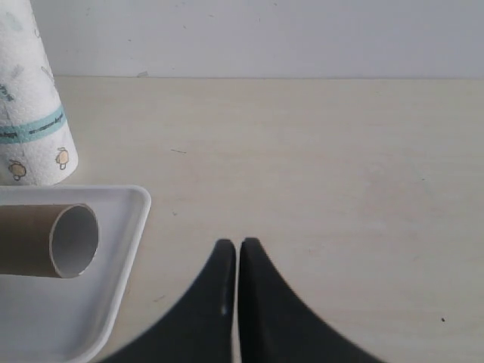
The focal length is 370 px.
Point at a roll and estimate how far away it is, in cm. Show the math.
Pixel: (38, 149)
Edge pixels: (38, 32), (38, 184)
Span in the image = 184 - 32 = 152 px
Real span ≈ 16.0 cm
Distance = focal length · real span / span in the image = 370 · 16.0 / 152 = 38.9 cm
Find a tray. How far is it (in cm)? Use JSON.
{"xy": [54, 319], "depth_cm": 29.0}
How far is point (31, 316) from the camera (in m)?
0.29
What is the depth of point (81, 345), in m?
0.27
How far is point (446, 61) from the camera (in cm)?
61.5
